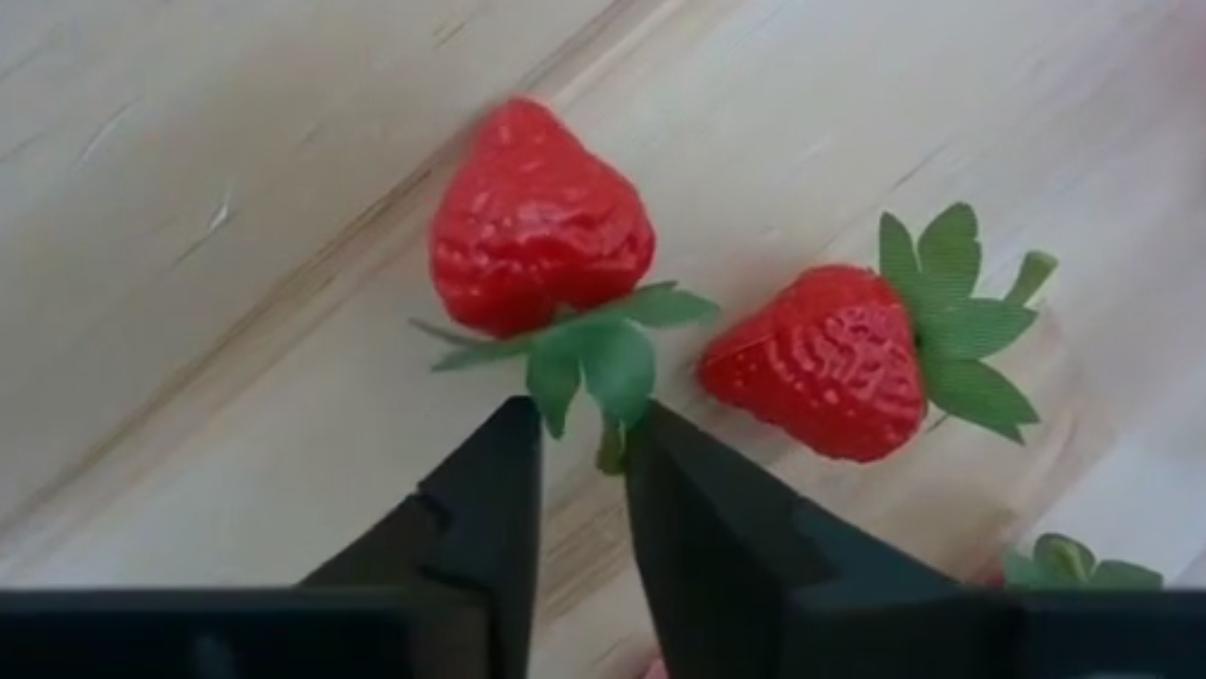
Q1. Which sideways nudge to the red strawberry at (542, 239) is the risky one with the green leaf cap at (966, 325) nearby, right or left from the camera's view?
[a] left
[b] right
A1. [b]

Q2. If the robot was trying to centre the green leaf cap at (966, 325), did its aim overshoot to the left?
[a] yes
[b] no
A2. [a]

